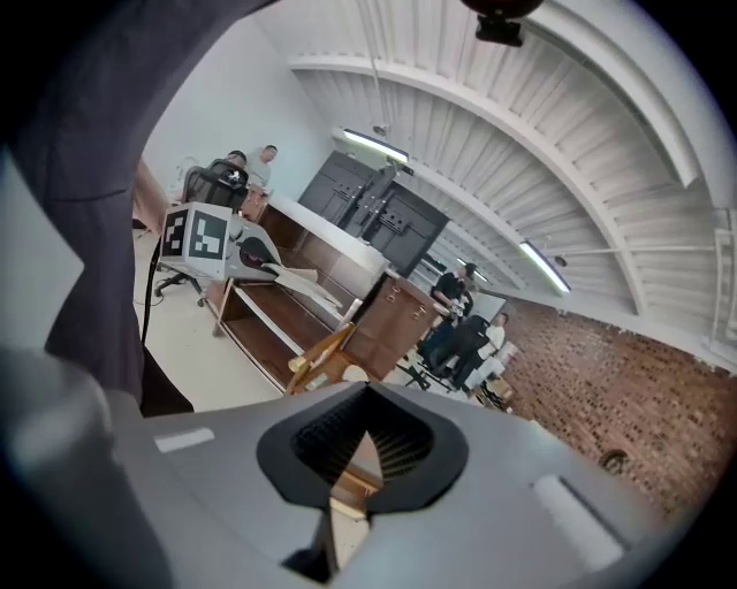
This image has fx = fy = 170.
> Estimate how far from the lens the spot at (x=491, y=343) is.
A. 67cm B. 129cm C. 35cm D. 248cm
D.
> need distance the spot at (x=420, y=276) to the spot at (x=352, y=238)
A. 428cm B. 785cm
A.
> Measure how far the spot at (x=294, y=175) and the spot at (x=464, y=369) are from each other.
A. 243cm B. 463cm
B.
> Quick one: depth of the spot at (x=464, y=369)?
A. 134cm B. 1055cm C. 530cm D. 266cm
D.
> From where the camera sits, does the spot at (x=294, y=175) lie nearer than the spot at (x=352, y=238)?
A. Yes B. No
B.
